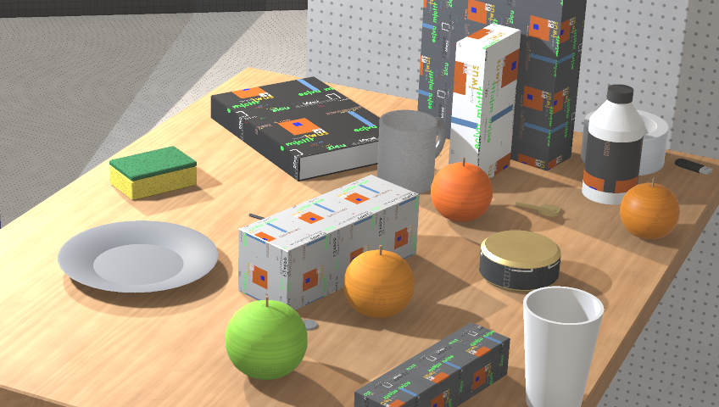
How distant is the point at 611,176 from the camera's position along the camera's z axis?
75.64 inches

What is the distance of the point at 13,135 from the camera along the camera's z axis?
3710mm

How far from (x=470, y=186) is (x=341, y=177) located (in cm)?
20.1

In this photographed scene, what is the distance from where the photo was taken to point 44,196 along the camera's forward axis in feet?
11.234

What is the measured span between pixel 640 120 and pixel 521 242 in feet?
0.847

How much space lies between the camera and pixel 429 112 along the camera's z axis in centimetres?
210.3

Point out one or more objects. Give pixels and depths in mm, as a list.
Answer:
- sponge (153, 172): 1897 mm
- can (520, 260): 1717 mm

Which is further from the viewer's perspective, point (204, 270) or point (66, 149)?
point (66, 149)

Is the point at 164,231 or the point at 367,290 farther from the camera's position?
the point at 164,231

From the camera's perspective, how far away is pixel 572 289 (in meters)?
1.517

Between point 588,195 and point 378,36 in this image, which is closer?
point 588,195

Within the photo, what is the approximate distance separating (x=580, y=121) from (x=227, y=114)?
1.833ft

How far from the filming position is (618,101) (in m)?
1.900

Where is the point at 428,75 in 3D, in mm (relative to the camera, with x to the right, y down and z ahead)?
(87, -162, 2084)

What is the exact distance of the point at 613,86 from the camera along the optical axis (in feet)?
6.279

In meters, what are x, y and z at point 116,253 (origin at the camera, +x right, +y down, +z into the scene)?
(-0.260, 0.054, 1.765)

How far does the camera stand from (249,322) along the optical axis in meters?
1.517

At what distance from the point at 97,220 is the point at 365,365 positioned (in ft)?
1.389
